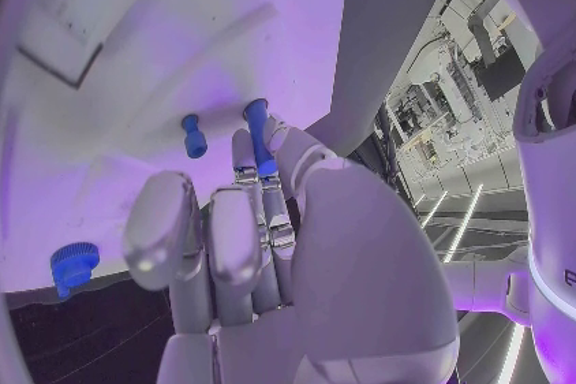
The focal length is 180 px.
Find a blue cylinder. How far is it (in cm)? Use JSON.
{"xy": [195, 141], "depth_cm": 9.3}
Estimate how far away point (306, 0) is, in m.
0.09
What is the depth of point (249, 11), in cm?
7.3
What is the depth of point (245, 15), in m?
0.07
